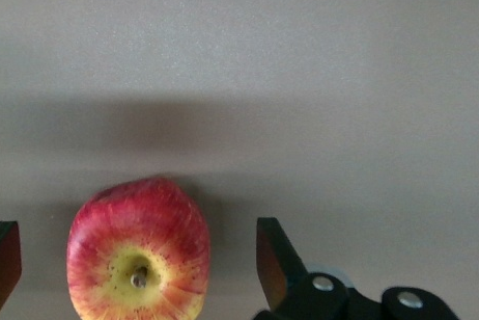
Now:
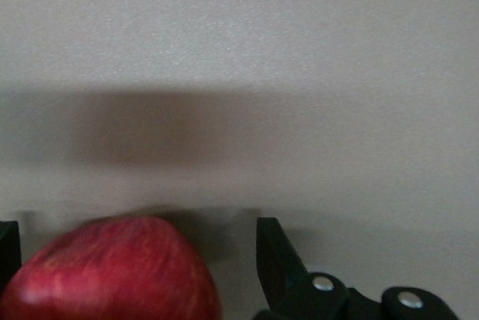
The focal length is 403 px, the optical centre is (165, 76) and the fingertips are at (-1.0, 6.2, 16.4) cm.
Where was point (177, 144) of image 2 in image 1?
[180, 132]
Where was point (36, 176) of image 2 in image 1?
[83, 156]
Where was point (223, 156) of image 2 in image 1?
[212, 139]
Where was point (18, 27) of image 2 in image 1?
[67, 49]
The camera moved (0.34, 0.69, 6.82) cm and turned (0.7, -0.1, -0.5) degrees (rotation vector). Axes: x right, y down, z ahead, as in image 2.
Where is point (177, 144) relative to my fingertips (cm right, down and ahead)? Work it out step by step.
Same point in image 1: (180, 132)
Lens distortion: small
With the camera's turn undone = (180, 132) rotated by (-0.7, 0.1, 0.5) degrees = (180, 137)
Disparity in y = 137 - 144 = -7 px, too small to triangulate
Depth by eye ~ 15.4 cm
Right of the camera = (x - centre x) * depth / focal length = (177 - 165) * 15.4 / 403 = 0.5 cm
Down from the camera = (y - centre y) * depth / focal length = (144 - 76) * 15.4 / 403 = 2.6 cm
Offset = (right, down, depth) - fingertips = (0.5, 2.6, 15.4) - (-1.0, 6.2, 16.4) = (1.5, -3.6, -1.0) cm
If I closed now, would that point be between the fingertips? no
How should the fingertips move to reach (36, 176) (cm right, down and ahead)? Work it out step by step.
Same point in image 1: (83, 156)
Lens distortion: small
With the camera's turn undone = (83, 156) rotated by (-0.7, 0.1, 0.5) degrees = (83, 160)
Disparity in x = 83 - 36 = 47 px
Pixels from centre = 83 - 165 = -82 px
Depth = (focal length * move right - pixels from centre * move ahead) / disparity = (403 * 0.34 - (-82) * 6.82) / 47 = (137.02 - (-559.24)) / 47 = 696.26 / 47 = 14.8 cm
Right of the camera = (x - centre x) * depth / focal length = (36 - 165) * 14.8 / 403 = -4.7 cm
Down from the camera = (y - centre y) * depth / focal length = (176 - 76) * 14.8 / 403 = 3.7 cm
Offset = (right, down, depth) - fingertips = (-4.7, 3.7, 14.8) - (-1.0, 6.2, 16.4) = (-3.7, -2.5, -1.6) cm
If I closed now, would that point be between the fingertips? no
